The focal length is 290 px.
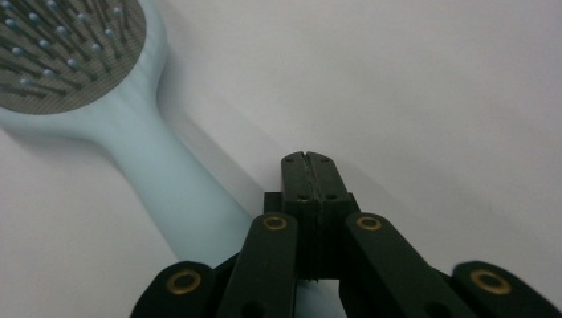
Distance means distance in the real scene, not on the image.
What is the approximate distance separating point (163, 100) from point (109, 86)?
0.092ft

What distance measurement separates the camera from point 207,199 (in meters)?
0.129

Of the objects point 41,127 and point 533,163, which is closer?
point 41,127

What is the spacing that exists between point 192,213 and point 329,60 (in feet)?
0.362

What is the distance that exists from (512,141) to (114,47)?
208mm

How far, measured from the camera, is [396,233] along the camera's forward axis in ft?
0.221

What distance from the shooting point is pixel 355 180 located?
0.146m

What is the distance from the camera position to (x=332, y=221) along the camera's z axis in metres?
0.079

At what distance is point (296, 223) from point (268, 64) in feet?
0.368

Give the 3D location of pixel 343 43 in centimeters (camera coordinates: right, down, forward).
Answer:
(3.7, -6.7, 16.7)

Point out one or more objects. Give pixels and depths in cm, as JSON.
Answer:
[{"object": "hairbrush", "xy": [133, 153], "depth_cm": 12.7}]

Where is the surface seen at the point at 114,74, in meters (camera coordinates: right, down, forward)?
(-0.074, -0.037, 0.127)

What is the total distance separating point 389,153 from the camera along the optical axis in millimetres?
151

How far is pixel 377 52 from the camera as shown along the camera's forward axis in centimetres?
16.7

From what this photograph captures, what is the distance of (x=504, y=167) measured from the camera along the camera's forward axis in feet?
0.504

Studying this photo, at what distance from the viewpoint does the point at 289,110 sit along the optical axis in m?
0.154
